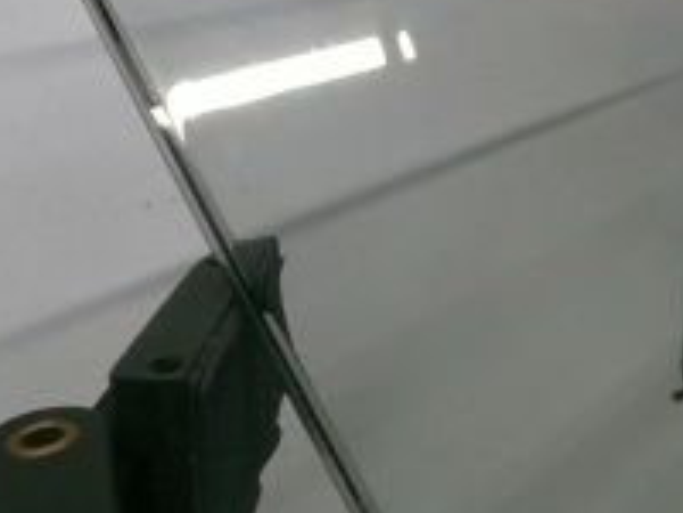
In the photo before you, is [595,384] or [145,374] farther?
[595,384]

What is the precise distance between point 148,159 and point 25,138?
26 mm

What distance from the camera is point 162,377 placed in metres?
0.069

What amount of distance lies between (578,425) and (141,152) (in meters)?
0.114

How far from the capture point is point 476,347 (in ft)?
0.523

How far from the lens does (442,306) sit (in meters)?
0.164

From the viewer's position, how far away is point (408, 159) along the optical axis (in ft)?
0.617

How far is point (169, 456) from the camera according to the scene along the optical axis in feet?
0.229

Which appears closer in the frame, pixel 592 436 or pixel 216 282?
pixel 216 282

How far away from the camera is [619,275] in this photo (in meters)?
0.181

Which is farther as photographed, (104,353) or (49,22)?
(49,22)

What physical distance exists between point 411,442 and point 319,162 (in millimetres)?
75

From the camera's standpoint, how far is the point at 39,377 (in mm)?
137

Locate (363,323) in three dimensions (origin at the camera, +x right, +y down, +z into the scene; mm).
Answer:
(5, 14, 157)

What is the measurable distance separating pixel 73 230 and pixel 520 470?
10.2 centimetres

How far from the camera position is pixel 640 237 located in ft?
0.627

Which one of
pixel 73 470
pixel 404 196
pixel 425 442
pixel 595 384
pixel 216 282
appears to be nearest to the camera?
pixel 73 470

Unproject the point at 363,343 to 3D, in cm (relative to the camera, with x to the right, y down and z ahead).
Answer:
(0.5, 1.8, 15.2)

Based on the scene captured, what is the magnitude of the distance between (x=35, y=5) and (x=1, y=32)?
0.014 metres

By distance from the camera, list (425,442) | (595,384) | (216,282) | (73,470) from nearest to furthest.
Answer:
(73,470) < (216,282) < (425,442) < (595,384)

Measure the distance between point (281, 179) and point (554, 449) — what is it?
0.086 metres

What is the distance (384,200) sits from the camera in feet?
0.588

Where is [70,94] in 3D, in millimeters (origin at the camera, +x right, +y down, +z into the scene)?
(-64, -39, 181)
